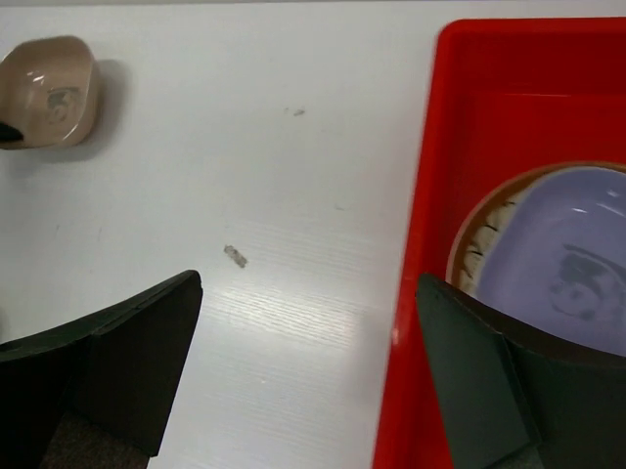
Query: distance left right from fingers to the red bin at (489, 68)? A rough figure will do. Say it as you would aloud.
Result: six inches right
Query: In the direction the gripper is pointing, how far off is the red bin at (489, 68)? A rough figure will do. Say it as you would aloud.
Result: ten inches
